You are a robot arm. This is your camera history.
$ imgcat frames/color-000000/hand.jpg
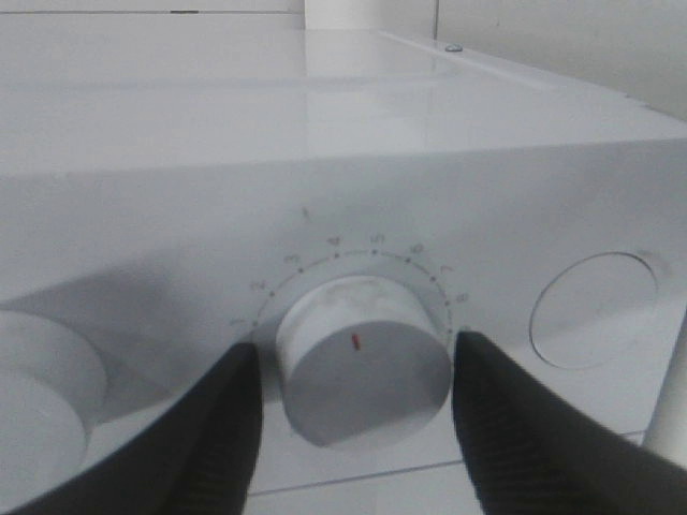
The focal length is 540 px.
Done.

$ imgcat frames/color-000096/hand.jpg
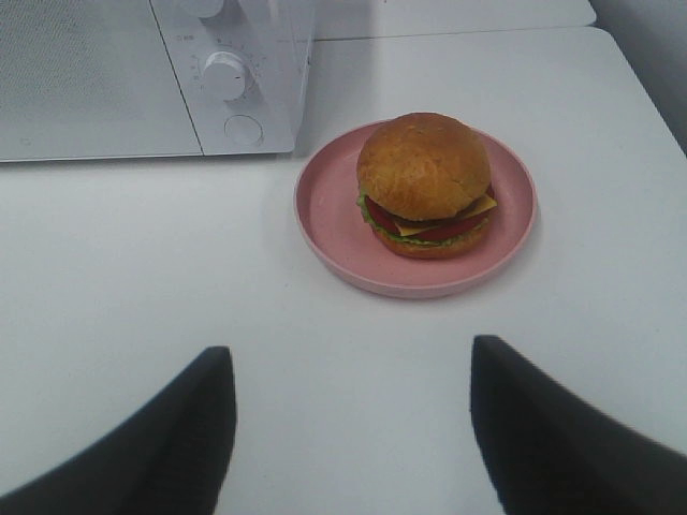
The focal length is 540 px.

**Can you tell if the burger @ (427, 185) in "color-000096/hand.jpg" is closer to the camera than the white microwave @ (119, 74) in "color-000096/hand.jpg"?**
Yes

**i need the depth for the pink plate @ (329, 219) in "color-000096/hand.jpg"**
About 18.9 inches

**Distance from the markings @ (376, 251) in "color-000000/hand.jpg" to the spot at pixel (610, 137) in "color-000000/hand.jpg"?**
About 2.4 inches

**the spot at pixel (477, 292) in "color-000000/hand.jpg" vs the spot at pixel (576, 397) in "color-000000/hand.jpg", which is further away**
The spot at pixel (576, 397) in "color-000000/hand.jpg"

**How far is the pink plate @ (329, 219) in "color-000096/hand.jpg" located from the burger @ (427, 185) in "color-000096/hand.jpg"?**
About 4.8 inches

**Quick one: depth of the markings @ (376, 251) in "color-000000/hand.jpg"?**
About 4.7 inches

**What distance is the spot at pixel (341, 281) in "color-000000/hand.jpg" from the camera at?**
About 4.6 inches

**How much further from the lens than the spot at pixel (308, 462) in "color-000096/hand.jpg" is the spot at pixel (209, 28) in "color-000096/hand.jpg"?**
About 3.4 inches

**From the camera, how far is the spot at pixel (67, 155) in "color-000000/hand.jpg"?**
About 4.2 inches

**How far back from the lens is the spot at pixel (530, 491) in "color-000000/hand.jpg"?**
About 2.8 inches

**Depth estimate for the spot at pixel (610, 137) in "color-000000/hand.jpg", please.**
About 4.9 inches

